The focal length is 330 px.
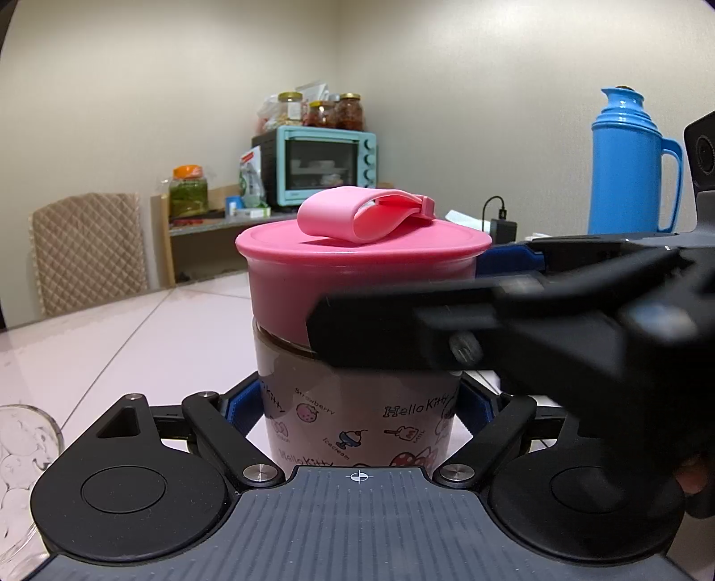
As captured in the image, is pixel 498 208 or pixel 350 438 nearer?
pixel 350 438

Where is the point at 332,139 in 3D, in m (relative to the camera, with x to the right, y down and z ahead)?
(-0.091, -0.579, 1.152)

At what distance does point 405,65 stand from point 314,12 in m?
0.623

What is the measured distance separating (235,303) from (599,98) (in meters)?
1.016

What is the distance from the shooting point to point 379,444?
3.78 inches

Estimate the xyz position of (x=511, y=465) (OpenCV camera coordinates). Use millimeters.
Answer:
(34, 37, 60)

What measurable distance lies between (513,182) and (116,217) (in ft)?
4.186

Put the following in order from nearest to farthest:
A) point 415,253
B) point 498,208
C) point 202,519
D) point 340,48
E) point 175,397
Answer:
point 202,519
point 415,253
point 175,397
point 498,208
point 340,48

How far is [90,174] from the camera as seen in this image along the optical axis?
2.792 ft

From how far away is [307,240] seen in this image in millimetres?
97

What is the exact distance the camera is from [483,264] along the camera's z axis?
153mm

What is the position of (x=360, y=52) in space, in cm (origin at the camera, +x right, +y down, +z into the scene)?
(1.6, -108.6, 121.3)

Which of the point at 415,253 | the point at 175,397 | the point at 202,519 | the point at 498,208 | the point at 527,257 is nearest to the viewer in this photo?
the point at 202,519

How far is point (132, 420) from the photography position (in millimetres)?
79

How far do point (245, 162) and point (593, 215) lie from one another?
3.562 ft

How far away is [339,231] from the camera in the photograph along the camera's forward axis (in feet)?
0.306

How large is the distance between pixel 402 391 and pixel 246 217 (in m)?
1.049

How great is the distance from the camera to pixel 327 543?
0.144 ft

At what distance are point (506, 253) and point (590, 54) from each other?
0.987m

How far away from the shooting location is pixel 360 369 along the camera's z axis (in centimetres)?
8.6

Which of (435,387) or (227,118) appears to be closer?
(435,387)

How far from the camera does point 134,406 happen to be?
80 mm

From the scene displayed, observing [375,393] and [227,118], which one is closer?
[375,393]
